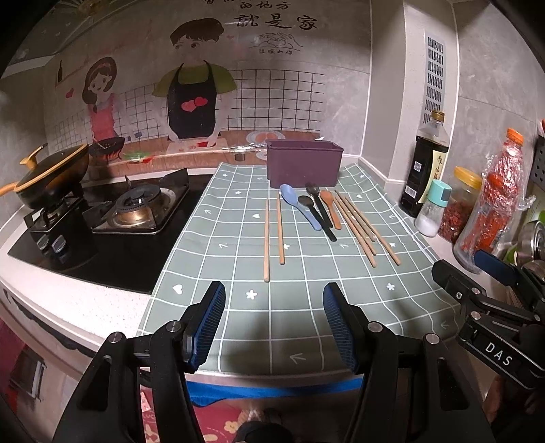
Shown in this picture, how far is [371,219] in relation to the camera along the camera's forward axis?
413 mm

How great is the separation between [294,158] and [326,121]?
0.709ft

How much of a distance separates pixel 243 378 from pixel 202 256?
0.20m

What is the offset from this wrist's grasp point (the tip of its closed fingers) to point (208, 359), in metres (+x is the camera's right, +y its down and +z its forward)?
(-0.064, 0.095, 0.045)

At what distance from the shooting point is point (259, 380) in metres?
0.17

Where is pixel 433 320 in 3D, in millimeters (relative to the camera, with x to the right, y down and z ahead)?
(204, 115, 190)

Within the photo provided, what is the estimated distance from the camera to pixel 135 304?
0.23 metres

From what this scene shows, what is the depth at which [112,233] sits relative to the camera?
0.34 meters

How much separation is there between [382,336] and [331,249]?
27.5 centimetres

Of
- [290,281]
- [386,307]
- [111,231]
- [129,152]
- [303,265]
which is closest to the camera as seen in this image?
[386,307]

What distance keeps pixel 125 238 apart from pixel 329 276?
0.37m

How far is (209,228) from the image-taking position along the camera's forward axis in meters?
0.37

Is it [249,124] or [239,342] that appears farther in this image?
[249,124]

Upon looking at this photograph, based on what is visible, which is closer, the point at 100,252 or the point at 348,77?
the point at 100,252

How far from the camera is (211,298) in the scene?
0.10 m

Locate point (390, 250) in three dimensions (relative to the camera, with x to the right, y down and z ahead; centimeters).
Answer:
(20.4, 3.6, 32.3)

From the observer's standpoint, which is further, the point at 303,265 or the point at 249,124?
the point at 249,124

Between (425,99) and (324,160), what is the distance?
1.055ft

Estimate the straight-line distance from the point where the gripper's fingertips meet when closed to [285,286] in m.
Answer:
0.15

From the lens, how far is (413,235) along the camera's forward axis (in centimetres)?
35.6

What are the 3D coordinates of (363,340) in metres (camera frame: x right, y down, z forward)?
(0.036, 0.043, 0.068)

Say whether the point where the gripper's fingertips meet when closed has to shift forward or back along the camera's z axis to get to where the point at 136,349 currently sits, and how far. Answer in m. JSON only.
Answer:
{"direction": "back", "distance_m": 0.069}

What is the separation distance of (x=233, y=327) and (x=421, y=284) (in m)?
0.28

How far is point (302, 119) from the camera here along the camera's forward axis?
0.56 meters

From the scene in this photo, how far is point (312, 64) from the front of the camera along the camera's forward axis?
1.485 feet

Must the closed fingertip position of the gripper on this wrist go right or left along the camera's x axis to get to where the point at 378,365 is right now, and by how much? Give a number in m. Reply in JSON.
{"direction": "right", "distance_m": 0.036}

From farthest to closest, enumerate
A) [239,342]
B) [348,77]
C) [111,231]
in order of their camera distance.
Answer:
[348,77], [111,231], [239,342]
